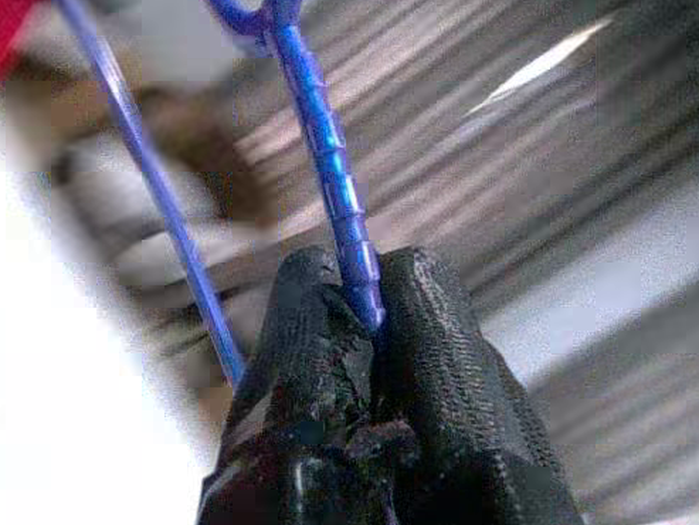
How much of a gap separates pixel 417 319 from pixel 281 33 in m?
0.045

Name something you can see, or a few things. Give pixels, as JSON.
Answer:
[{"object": "blue wire hanger", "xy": [325, 139]}]

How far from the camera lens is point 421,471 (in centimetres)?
6.0

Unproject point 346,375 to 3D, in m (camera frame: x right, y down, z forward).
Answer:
(0.000, 0.013, 0.066)

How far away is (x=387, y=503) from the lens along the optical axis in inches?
2.65

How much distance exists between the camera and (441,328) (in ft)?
0.232

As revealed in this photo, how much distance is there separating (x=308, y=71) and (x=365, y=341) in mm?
39

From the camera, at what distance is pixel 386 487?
0.214 ft

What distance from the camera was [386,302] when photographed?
0.077m

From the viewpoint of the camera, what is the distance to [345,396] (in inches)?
2.50

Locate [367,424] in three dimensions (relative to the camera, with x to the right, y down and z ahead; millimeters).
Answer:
(2, 18, 64)

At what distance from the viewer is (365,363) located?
0.230 feet

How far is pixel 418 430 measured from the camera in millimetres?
62
